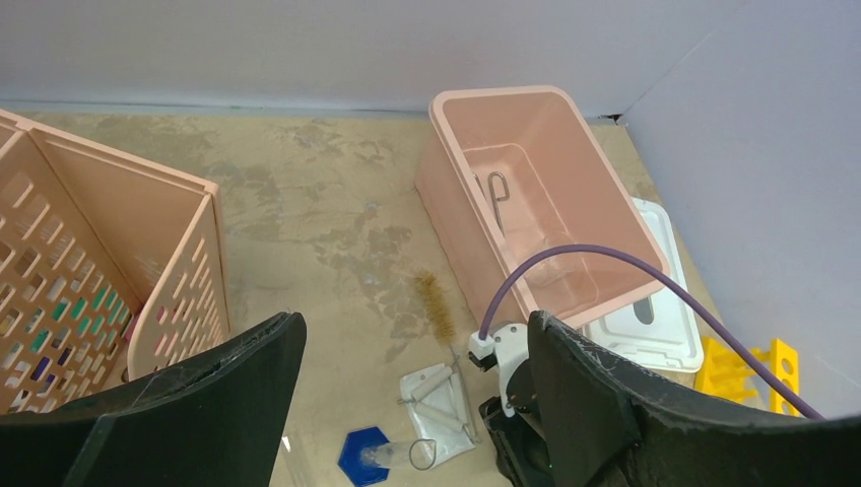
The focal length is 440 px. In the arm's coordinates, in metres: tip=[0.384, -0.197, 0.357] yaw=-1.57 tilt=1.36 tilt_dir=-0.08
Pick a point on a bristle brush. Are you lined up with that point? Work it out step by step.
Bristle brush: at (439, 304)
Going straight down, the gripper lands at: (305, 432)
Offset right in the image ≈ 0.138 m
Offset up in the image ≈ 0.152 m
Image right, in the arm's axes = (cos(yaw), sin(yaw)) = (cos(-1.57), sin(-1.57)) = (0.001, -1.000)
Image up, in the arm's axes = (-sin(yaw), cos(yaw)) = (1.000, 0.001)
Move = offset right × image right + offset up × image up = 0.138 × (0.001, -1.000) + 0.152 × (1.000, 0.001) = (0.152, -0.138) m
Goal = tip + move = (0.384, -0.197) + (0.152, -0.138) = (0.536, -0.335) m
Length of the move = √(0.152² + (-0.138)²) = 0.205 m
Lined up (within 0.02 m)? 0.205 ≥ 0.02, so no
